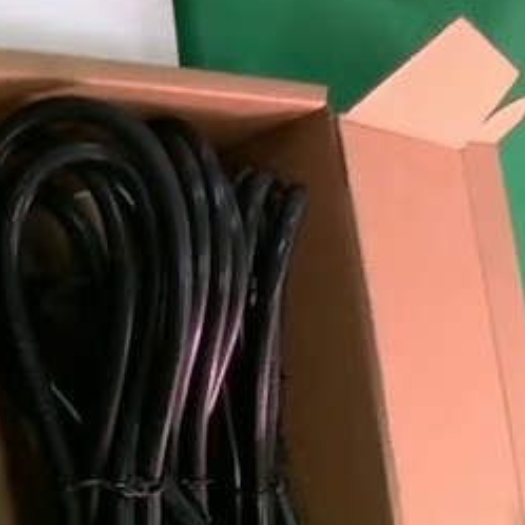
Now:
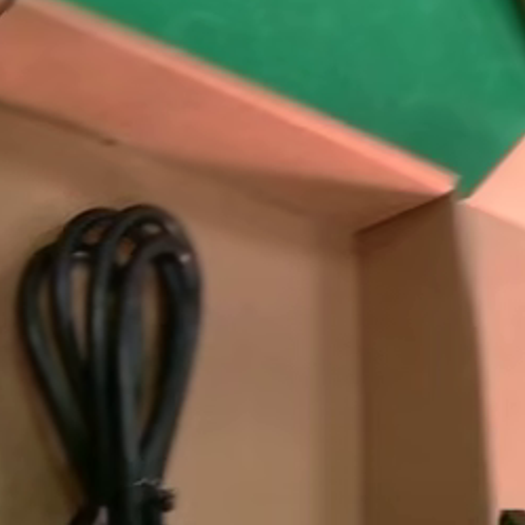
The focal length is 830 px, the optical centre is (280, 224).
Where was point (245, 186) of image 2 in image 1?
out of view
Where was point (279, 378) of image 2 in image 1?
out of view
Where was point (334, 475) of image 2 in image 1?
out of view
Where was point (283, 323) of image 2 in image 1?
out of view
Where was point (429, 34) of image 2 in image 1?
out of view
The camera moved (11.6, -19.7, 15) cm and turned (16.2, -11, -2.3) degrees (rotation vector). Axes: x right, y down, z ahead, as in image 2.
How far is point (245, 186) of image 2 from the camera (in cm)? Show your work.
Same point in image 1: out of view, so can't triangulate
Depth by eye ≈ 30.0 cm
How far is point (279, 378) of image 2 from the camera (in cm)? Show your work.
Same point in image 1: out of view, so can't triangulate
Depth by eye ≈ 29.1 cm
